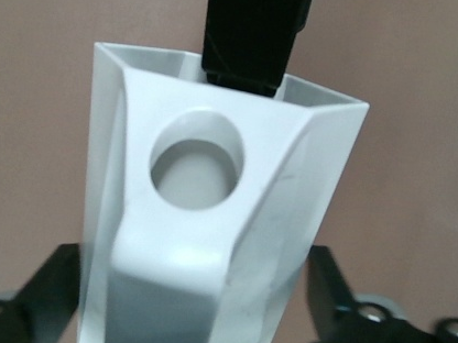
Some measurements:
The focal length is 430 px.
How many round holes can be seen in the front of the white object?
One round hole.

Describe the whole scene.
A glossy white object with angled sides and a circular opening fills the middle of the view. A black part reaches down to its top edge, and dark gripper parts show at the lower left and right. The background is a plain brownish surface.

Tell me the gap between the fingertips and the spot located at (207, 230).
7.6 cm.

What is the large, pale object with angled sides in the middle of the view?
It is a white, smooth, hollow-looking piece with flared sides, but its exact purpose isn't clear.

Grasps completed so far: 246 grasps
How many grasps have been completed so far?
So far, 246 grasps have been completed.

